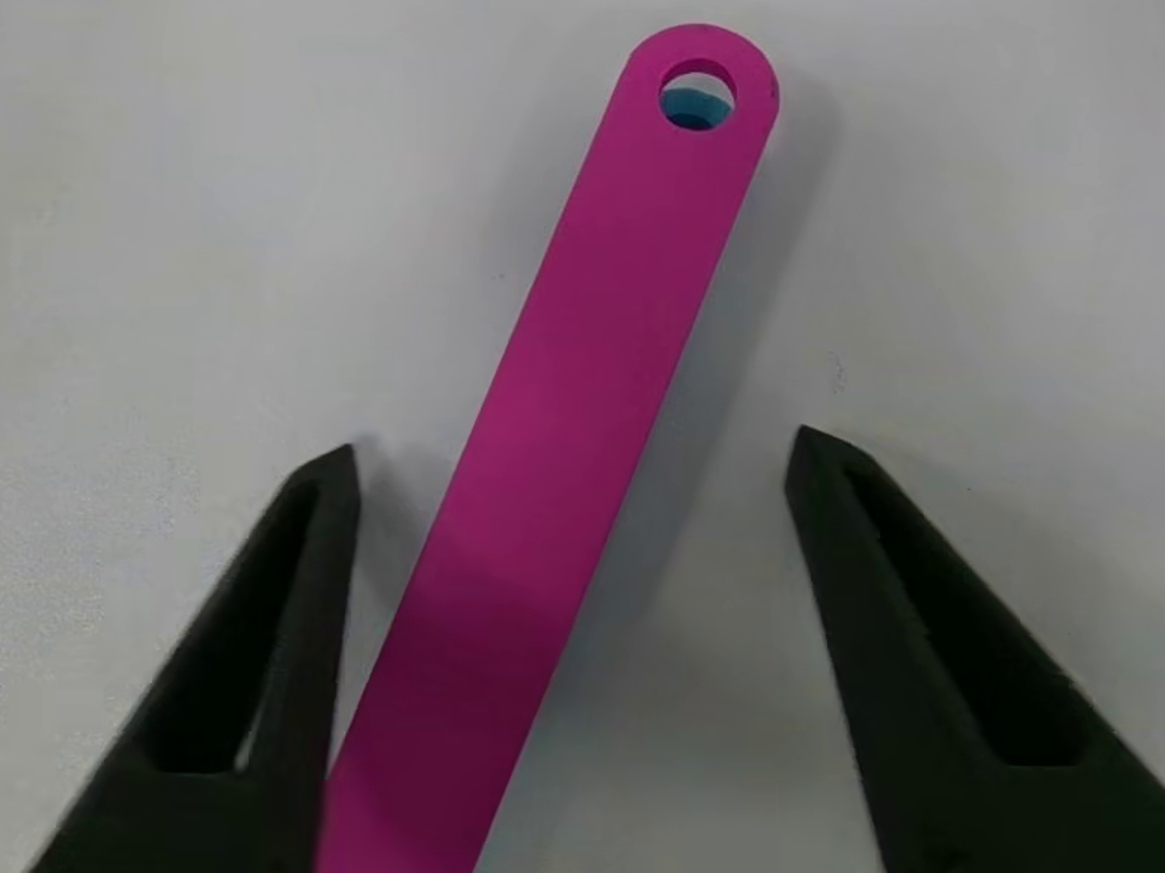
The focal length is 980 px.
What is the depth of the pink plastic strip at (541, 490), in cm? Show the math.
Physical size ≈ 2.0 cm
Opposite edges: (462, 458), (613, 520)
Apparent size = √((613 − 462)² + (520 − 458)²) = 163 px
Depth = focal length × physical size / apparent size = 980 × 2.0 / 163 = 12.0 cm
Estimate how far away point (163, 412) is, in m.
0.14
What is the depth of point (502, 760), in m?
0.12
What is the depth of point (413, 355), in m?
0.13
